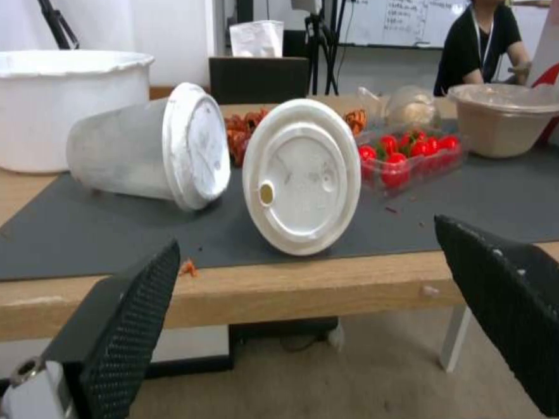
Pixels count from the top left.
Of the spot at (x=169, y=57) and the spot at (x=182, y=310), the one in front from the camera's view is the spot at (x=182, y=310).
Of the spot at (x=454, y=362) and the spot at (x=122, y=243), the one sitting further away is the spot at (x=454, y=362).
The segment joining the spot at (x=454, y=362) and the spot at (x=169, y=57) has a length of 1.217 metres.
From the lens, the spot at (x=215, y=143) is about 0.297 metres away.
From the viewpoint of this photo, the spot at (x=454, y=49) is 1.852 metres away.
Along the camera's viewing axis, the spot at (x=154, y=376) is 1.091 metres out.
